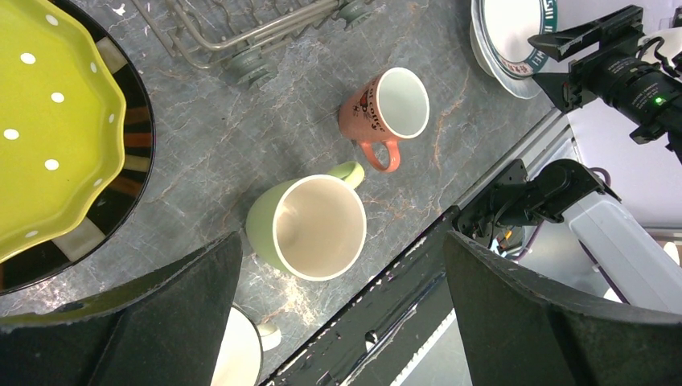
Is the salmon-pink mug @ <396, 114>'s width under 15 centimetres?

Yes.

Quick one: depth of the salmon-pink mug @ <396, 114>?

The salmon-pink mug @ <396, 114> appears at a camera distance of 36.7 centimetres.

Estimate the camera's range to the lime-green dotted plate.

Looking through the camera, the lime-green dotted plate is about 24.2 centimetres away.

Report the point-to-point distance between the light-green mug @ <306, 219> and the lime-green dotted plate @ <63, 100>.

The light-green mug @ <306, 219> and the lime-green dotted plate @ <63, 100> sit about 21.1 centimetres from each other.

How far away from the viewer does the light-green mug @ <306, 219> sit?

The range from the camera to the light-green mug @ <306, 219> is 34.4 centimetres.

